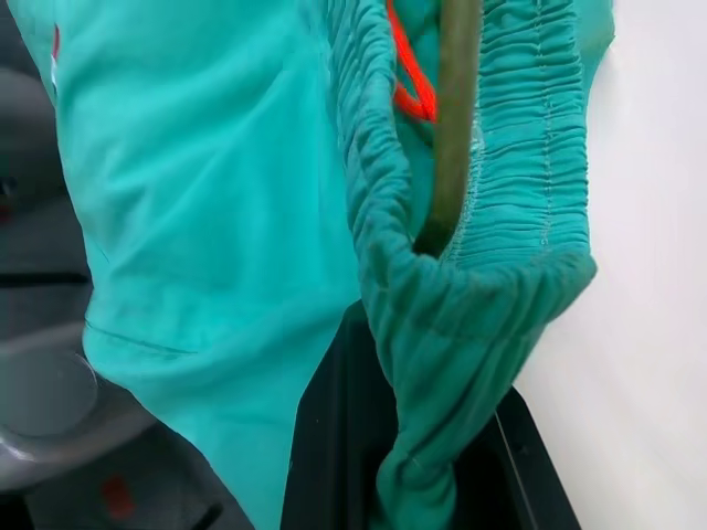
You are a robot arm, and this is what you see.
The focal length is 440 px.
**the surface at (236, 188) vs the surface at (678, 406), which is further away**
the surface at (678, 406)

**Under 13 inches from the camera, the surface at (633, 247)? Return a boolean.**
true

**Let me know the depth of the surface at (646, 431). (Unit: inches)**
6.0 inches

